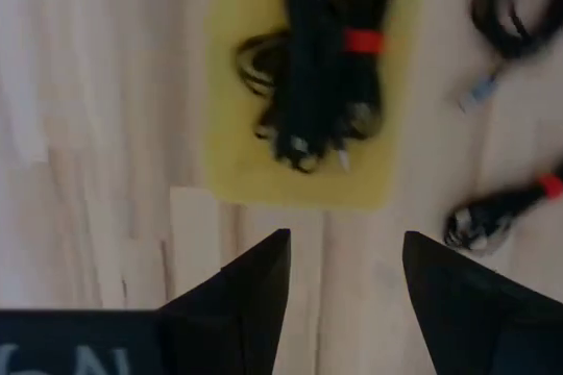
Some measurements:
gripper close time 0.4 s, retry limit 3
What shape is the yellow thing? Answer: It's a rectangle with rounded corners.
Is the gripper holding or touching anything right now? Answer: No, the jaws are open with nothing between them.
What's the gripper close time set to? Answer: The gripper close time is 0.4 s.
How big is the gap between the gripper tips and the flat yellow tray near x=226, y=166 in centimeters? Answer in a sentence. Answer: From the fingertips, the distance to the flat yellow tray near x=226, y=166 comes to 20.3 centimetres.
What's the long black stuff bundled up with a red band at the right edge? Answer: a bundled black cable
